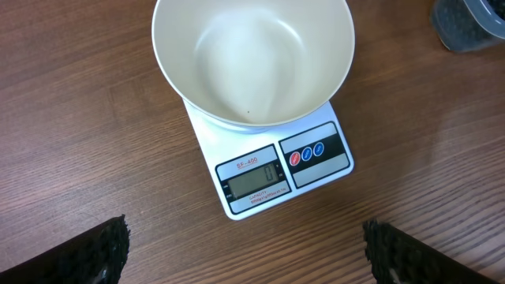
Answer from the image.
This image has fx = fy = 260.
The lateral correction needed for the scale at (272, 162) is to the right.
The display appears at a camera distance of 11 inches.
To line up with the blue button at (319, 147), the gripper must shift right.
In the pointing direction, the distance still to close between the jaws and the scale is 7 inches.
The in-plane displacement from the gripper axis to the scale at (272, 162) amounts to 1 inch to the right and 3 inches down.
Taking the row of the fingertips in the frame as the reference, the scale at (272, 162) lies above it.
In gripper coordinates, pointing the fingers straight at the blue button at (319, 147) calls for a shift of 3 inches to the right and 2 inches down.
